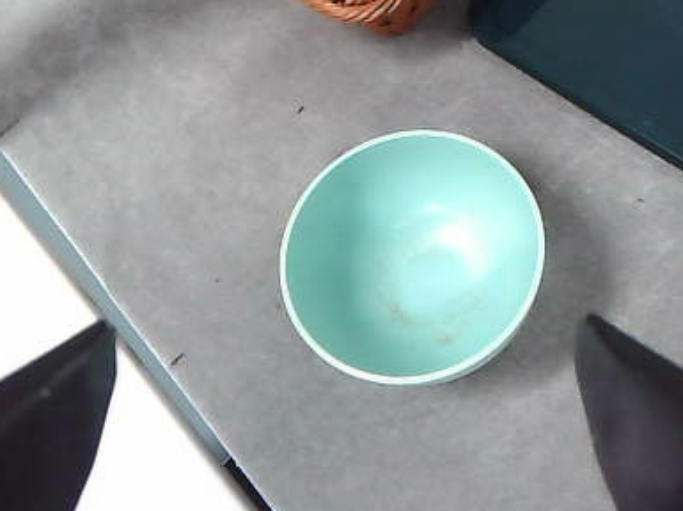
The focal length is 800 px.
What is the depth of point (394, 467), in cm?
36.6
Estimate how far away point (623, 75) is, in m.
0.42
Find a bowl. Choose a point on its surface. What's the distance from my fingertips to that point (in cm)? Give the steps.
Where the fingertips would meet: pixel (352, 344), depth ≈ 12.3 cm
Bowl: pixel (412, 256), depth ≈ 41.0 cm
Forward = object depth - fingertip depth = 41.0 - 12.3 = 28.7 cm
Right of the fingertips ≈ 3.3 cm
Down from the fingertips ≈ 2.4 cm
Total distance = √(forward² + right² + down²) = √(28.7² + 3.3² + 2.4²) = 29.0 cm
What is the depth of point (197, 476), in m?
0.39
